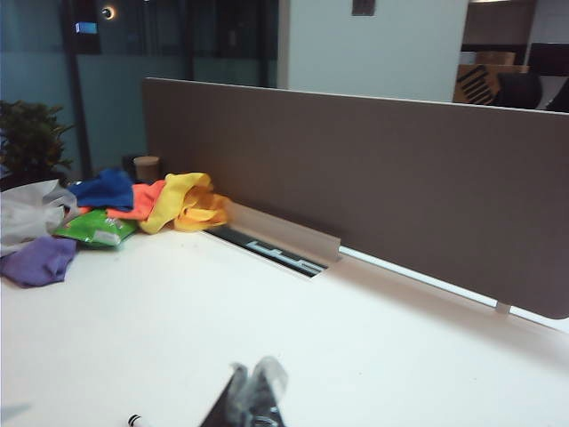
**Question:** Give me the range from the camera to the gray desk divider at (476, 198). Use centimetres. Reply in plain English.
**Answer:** I'd say 69 cm.

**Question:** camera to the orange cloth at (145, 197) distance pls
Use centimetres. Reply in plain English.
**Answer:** Roughly 103 cm from the viewpoint.

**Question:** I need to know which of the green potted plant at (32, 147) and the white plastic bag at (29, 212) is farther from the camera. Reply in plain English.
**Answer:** Probably the green potted plant.

